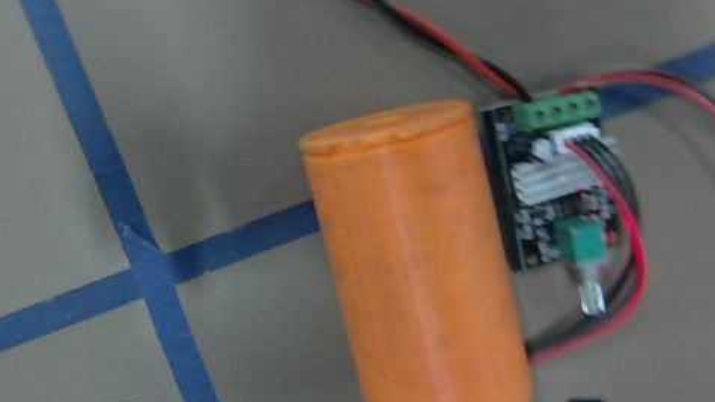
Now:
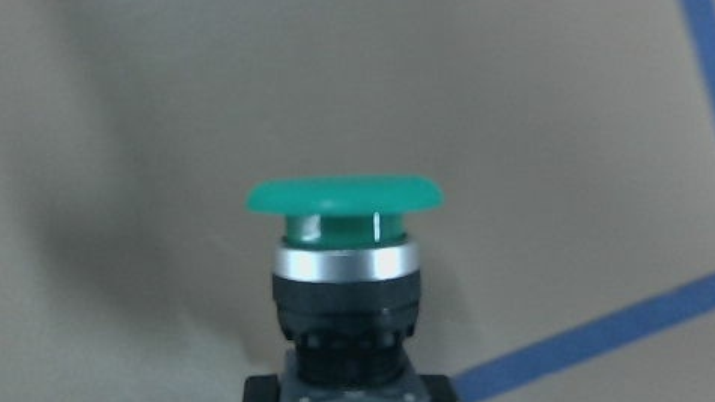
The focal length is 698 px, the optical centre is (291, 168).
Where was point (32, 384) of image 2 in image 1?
out of view
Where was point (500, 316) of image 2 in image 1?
out of view
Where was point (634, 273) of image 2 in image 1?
[25, 282]
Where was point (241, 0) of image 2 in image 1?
out of view
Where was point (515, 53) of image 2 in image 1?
out of view
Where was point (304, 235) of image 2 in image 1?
out of view
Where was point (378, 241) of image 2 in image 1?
out of view
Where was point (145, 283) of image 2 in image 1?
out of view
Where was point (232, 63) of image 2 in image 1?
out of view
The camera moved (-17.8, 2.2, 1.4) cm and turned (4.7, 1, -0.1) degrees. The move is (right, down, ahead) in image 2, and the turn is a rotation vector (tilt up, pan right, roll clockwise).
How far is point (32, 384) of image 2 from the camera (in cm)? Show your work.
Match in image 1: out of view, so can't triangulate
Depth: about 18.6 cm
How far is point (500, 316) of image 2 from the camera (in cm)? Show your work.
Match in image 1: out of view, so can't triangulate
Depth: about 19.0 cm
